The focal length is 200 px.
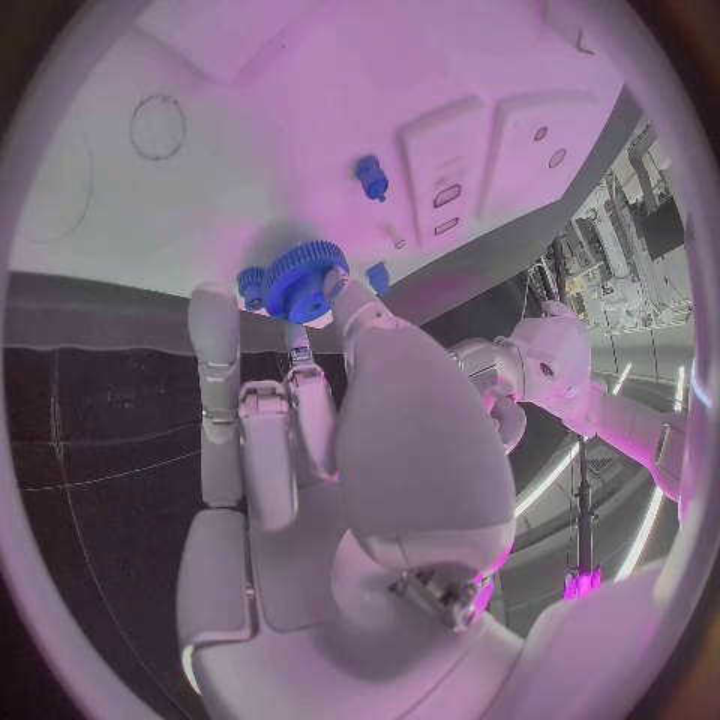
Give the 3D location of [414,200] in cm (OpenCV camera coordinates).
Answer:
(4.3, -8.9, 12.3)

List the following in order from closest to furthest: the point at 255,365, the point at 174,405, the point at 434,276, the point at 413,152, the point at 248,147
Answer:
the point at 248,147 → the point at 413,152 → the point at 434,276 → the point at 174,405 → the point at 255,365

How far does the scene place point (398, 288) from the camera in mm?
280

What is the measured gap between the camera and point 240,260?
0.399 feet

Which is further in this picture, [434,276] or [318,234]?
[434,276]

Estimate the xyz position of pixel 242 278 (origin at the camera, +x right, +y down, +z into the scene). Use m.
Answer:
(-0.080, -0.047, 0.130)

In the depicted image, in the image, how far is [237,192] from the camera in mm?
80

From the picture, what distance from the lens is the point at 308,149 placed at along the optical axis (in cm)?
7.6

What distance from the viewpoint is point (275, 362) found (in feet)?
2.813

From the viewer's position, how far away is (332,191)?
0.105 metres

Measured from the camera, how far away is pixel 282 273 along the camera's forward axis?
0.351 ft

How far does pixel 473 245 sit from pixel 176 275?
0.314 m

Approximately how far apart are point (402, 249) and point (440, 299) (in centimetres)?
26.7

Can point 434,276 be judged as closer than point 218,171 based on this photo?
No

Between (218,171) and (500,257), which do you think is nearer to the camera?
(218,171)

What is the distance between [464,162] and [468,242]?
0.137m

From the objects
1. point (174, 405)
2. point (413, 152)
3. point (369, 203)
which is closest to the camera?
point (413, 152)

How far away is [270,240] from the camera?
120mm

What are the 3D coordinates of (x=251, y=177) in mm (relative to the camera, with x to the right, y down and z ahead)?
(-50, -71, 77)

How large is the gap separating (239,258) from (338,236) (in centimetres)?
7.3

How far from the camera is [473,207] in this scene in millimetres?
147

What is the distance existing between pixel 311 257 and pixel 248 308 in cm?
6.2
